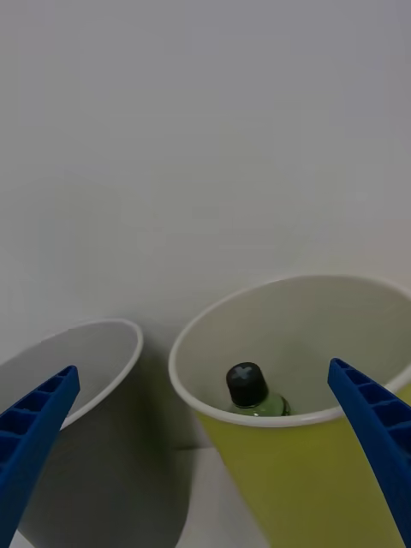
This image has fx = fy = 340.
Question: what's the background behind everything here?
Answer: a plain, pale wall

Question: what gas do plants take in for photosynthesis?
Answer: carbon dioxide

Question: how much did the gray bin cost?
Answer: i can't tell what it cost from a photo.

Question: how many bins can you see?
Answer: there are two bins.

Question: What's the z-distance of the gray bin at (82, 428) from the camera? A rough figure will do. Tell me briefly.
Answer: I'd say 27 centimetres.

